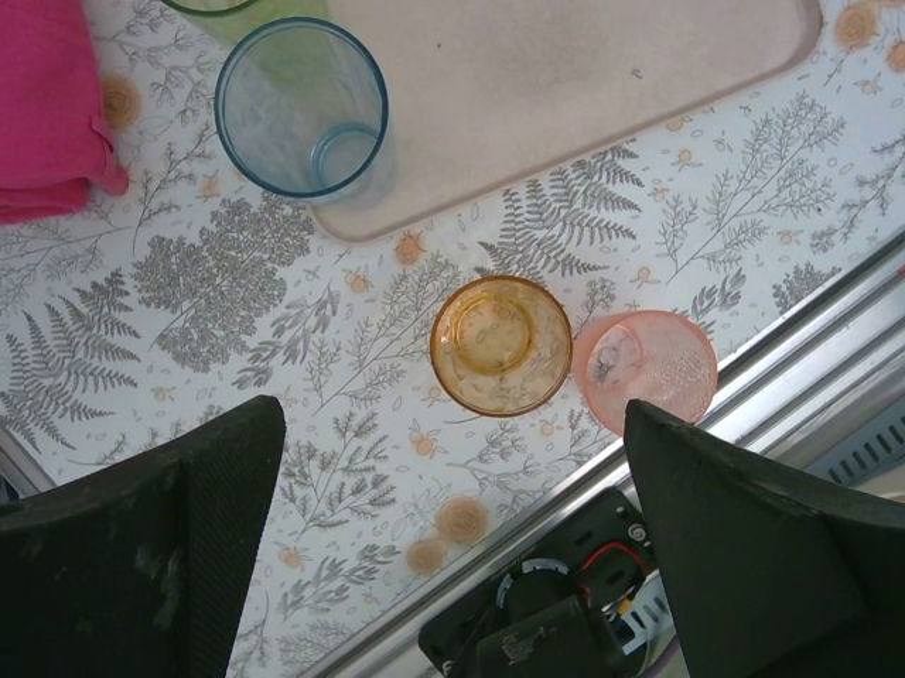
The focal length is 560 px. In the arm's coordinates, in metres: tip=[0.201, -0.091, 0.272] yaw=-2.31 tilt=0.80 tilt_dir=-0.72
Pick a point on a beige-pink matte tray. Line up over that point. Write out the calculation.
Beige-pink matte tray: pixel (506, 88)
Where the gripper would land: (463, 339)
Error right in the picture ≈ 0.030 m
Error up in the picture ≈ 0.181 m
Picture right, in the arm's axes = (cos(yaw), sin(yaw)) = (cos(-2.31), sin(-2.31)) = (-0.674, -0.739)
Picture up, in the arm's axes = (-sin(yaw), cos(yaw)) = (0.739, -0.674)
Move = error right × picture right + error up × picture up = 0.030 × (-0.674, -0.739) + 0.181 × (0.739, -0.674) = (0.114, -0.144) m
Target = tip + move = (0.201, -0.091) + (0.114, -0.144) = (0.315, -0.235) m
Distance to move = √(0.114² + (-0.144)²) = 0.184 m
Lined up before moving (within 0.02 m)? 0.184 ≥ 0.02, so no
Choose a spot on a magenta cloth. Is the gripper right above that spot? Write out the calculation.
Magenta cloth: pixel (58, 147)
Where the gripper would land: (463, 339)
Error right in the picture ≈ -0.255 m
Error up in the picture ≈ 0.126 m
Picture right, in the arm's axes = (cos(yaw), sin(yaw)) = (cos(-2.31), sin(-2.31)) = (-0.674, -0.739)
Picture up, in the arm's axes = (-sin(yaw), cos(yaw)) = (0.739, -0.674)
Move = error right × picture right + error up × picture up = -0.255 × (-0.674, -0.739) + 0.126 × (0.739, -0.674) = (0.265, 0.104) m
Target = tip + move = (0.201, -0.091) + (0.265, 0.104) = (0.466, 0.013) m
Distance to move = √(0.265² + 0.104²) = 0.285 m
Lined up (within 0.02 m)? 0.285 ≥ 0.02, so no
